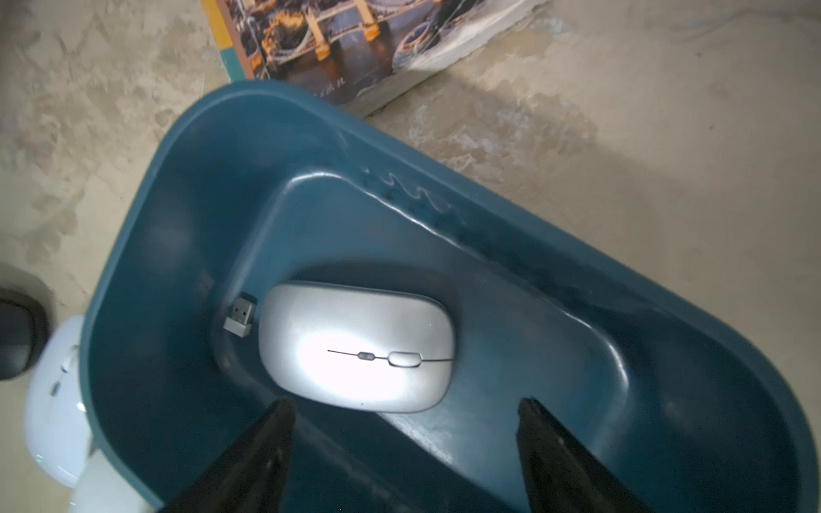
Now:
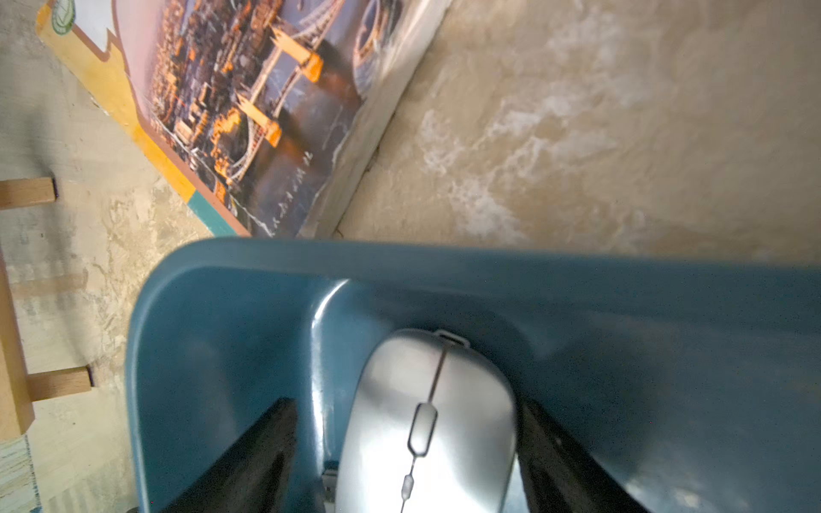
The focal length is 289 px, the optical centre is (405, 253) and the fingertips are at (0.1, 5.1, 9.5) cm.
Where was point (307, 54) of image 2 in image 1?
[371, 21]
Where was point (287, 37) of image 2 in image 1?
[363, 1]
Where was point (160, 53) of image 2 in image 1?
out of view
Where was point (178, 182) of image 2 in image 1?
[219, 30]
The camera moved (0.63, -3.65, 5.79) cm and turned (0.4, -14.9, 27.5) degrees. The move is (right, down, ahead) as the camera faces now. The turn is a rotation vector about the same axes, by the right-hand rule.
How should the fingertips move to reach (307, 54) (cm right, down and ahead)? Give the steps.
Match in image 1: (371, 21)
Lens distortion: small, but non-square pixels can throw off triangulation
Estimated depth ≈ 10.9 cm
Right of the camera ≈ -3.7 cm
Down from the camera ≈ -7.0 cm
Offset = (right, down, depth) − fingertips = (-3.7, -7.0, 10.9) − (0.1, 5.1, 9.5) = (-3.8, -12.1, 1.4) cm
Between the fingers? no
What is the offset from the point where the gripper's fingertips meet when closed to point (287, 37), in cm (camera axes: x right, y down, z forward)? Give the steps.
Match in image 1: (363, 1)
Lens distortion: small, but non-square pixels can throw off triangulation
Estimated depth ≈ 11.3 cm
Right of the camera ≈ -4.6 cm
Down from the camera ≈ -7.9 cm
Offset = (right, down, depth) − fingertips = (-4.6, -7.9, 11.3) − (0.1, 5.1, 9.5) = (-4.7, -13.0, 1.8) cm
Between the fingers? no
